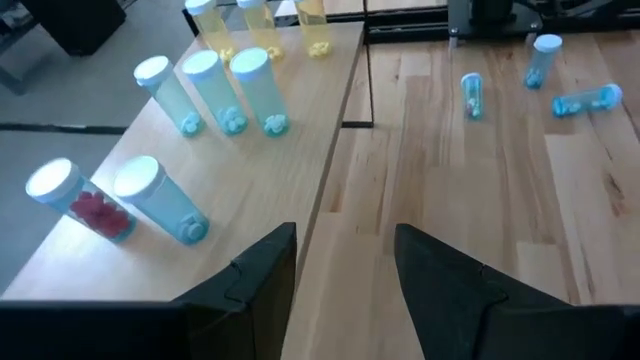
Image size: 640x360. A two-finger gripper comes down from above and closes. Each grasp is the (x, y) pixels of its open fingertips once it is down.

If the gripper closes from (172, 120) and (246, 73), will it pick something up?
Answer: No

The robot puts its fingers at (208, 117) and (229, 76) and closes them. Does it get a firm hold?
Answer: Yes

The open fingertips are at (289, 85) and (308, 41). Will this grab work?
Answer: No

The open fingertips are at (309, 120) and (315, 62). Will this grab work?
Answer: No

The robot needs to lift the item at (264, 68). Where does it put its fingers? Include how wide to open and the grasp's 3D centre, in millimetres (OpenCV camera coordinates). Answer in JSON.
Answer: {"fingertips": [[247, 125], [276, 68]], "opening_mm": 62, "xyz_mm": [-43, -64, 236]}

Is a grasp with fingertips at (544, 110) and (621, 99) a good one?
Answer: Yes

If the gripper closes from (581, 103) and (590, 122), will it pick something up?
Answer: No

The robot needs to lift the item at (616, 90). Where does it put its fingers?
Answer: [[542, 106], [625, 101]]

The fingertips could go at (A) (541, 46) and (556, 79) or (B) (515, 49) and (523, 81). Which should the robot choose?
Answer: A

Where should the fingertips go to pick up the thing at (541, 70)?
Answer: [[519, 60], [562, 66]]

